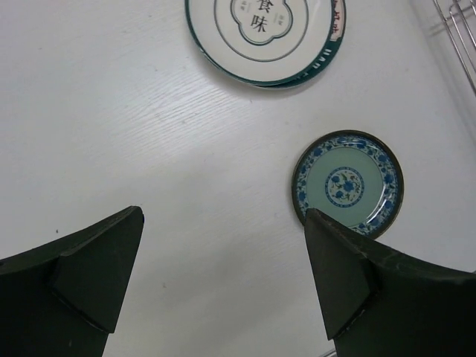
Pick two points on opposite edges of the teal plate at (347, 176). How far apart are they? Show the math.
Actual size ~ 14.7 cm
Edges: (295, 169), (402, 192)
Size in the image = sqrt((402 - 295)**2 + (192 - 169)**2) = 109 px
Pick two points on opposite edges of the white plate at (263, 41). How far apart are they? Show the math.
Actual size ~ 15.9 cm
Edges: (196, 42), (326, 42)
Size in the image = 326 - 196 = 130 px
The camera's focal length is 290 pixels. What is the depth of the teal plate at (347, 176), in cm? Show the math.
Depth = focal length * actual size / size in the image = 290 * 14.7 / 109 = 39.1 cm
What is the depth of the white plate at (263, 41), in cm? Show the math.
Depth = focal length * actual size / size in the image = 290 * 15.9 / 130 = 35.5 cm
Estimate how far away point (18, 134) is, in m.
0.35
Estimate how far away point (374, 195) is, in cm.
38.8
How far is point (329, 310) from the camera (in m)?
0.11
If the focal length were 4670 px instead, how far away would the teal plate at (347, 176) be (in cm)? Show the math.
Depth = focal length * actual size / size in the image = 4670 * 14.7 / 109 = 629.8 cm
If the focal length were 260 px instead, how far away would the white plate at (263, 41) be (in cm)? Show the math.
Depth = focal length * actual size / size in the image = 260 * 15.9 / 130 = 31.8 cm
